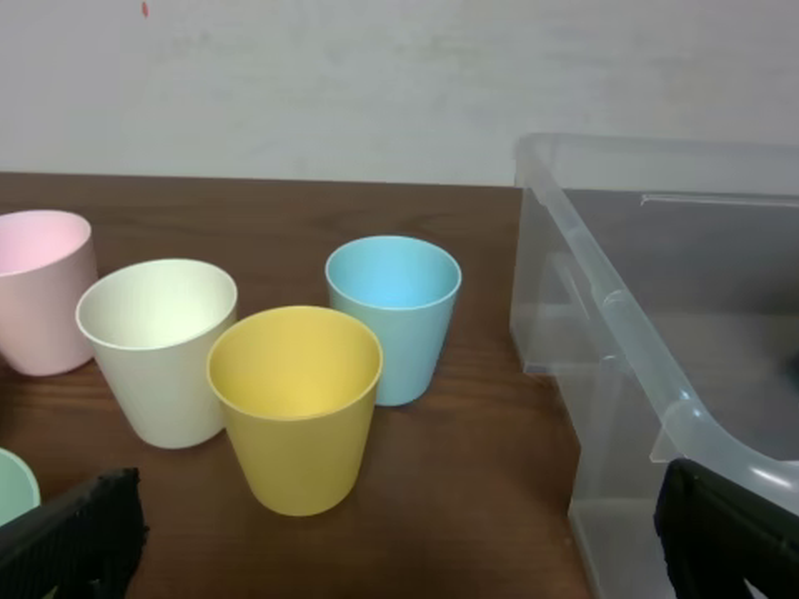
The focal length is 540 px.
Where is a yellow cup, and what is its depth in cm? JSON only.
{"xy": [295, 360], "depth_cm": 27.9}
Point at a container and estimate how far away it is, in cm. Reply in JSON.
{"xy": [679, 230], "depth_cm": 37.5}
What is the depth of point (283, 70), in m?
0.535
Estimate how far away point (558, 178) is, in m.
0.351
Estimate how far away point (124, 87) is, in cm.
53.9
